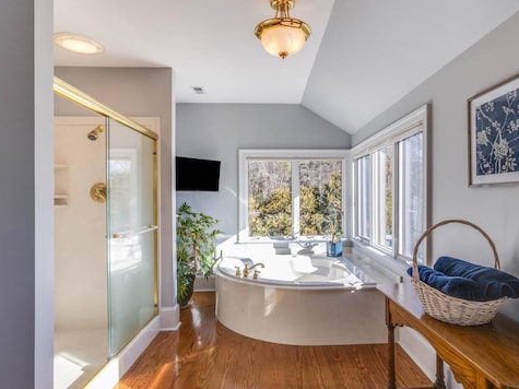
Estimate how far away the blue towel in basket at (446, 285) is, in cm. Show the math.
Edge pixels: (418, 276), (480, 295)
Physical size: about 26.4 cm
Size in the image = sqrt((480 - 418)^2 + (295 - 276)^2) = 65 px
Focal length: about 330 px
Distance from the camera = focal length * physical size / size in the image = 330 * 26.4 / 65 = 134.0 cm
